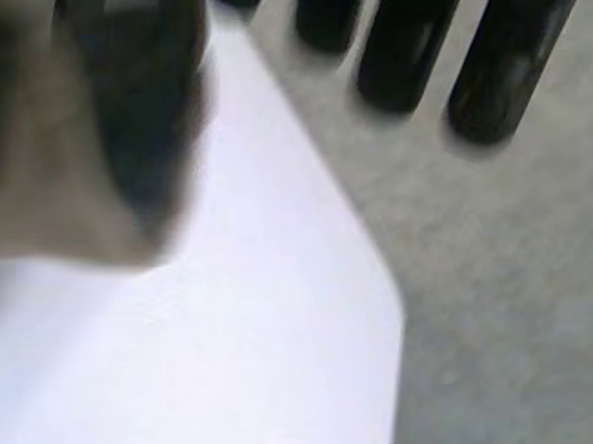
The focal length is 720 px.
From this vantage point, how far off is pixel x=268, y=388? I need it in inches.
16.0 in.
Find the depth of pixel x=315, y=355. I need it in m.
0.479 m.
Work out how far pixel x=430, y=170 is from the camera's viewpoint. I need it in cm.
66.6 cm.
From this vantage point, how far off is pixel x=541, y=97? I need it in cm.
62.0 cm.
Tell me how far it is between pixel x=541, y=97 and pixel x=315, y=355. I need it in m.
0.309 m.
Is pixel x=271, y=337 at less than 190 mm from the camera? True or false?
False.
